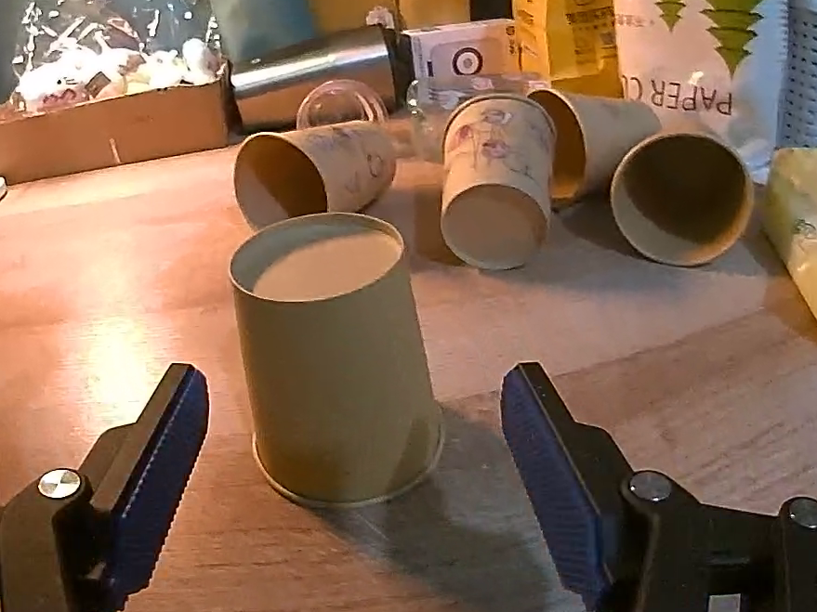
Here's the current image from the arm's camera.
Dragging both straight at the camera, does the printed cup @ 499,138 reach it after the paper cup @ 344,410?
Answer: yes
Would the printed cup @ 499,138 need a longer hook than the paper cup @ 344,410 to pull it in to the camera?
Answer: yes
When pixel columns are numbered from the left, which object has the smaller column index, the paper cup @ 344,410 or the printed cup @ 499,138?
Answer: the paper cup
Using the usual image convention with the origin at the top-left corner, which has a smaller row index: the printed cup @ 499,138 or the paper cup @ 344,410?
Answer: the printed cup
Sweeping your gaze from the left side of the picture, which of the printed cup @ 499,138 or the paper cup @ 344,410 would you notice earlier?
Answer: the paper cup
